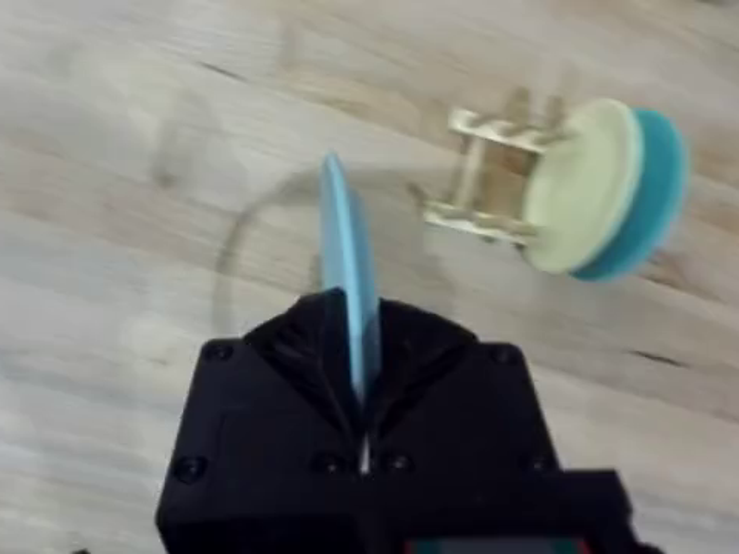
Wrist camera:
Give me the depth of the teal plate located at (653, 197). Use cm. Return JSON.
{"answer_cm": 33.2}

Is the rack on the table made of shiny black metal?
No, the rack is a pale, wood-coloured one rather than shiny black metal.

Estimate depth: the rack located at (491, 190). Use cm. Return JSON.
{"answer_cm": 42.4}

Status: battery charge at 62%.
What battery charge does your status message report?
The status message reports a battery charge of 62%.

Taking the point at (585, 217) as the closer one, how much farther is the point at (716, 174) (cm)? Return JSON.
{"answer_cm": 10.5}

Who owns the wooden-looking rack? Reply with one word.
Unknown

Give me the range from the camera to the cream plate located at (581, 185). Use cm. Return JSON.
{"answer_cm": 35.6}

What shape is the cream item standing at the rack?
It is a round, flat disc.

